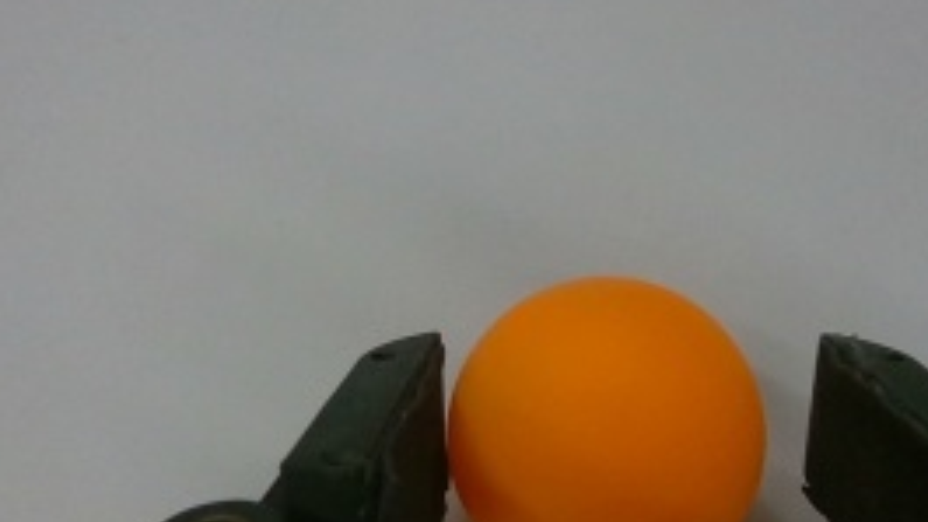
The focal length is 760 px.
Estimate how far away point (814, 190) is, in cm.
14.2
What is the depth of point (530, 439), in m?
0.08
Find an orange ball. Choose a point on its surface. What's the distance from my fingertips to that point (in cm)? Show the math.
Where the fingertips would meet: pixel (626, 390), depth ~ 11.2 cm
Orange ball: pixel (604, 432), depth ~ 8.1 cm
Ahead = object depth - fingertip depth = 8.1 - 11.2 = -3.1 cm
Right of the fingertips ~ -0.5 cm
Down from the fingertips ~ 0.3 cm
Straight-line distance = sqrt(ahead**2 + right**2 + down**2) = sqrt((-3.1)**2 + (-0.5)**2 + 0.3**2) = 3.2 cm
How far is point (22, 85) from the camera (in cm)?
15.2
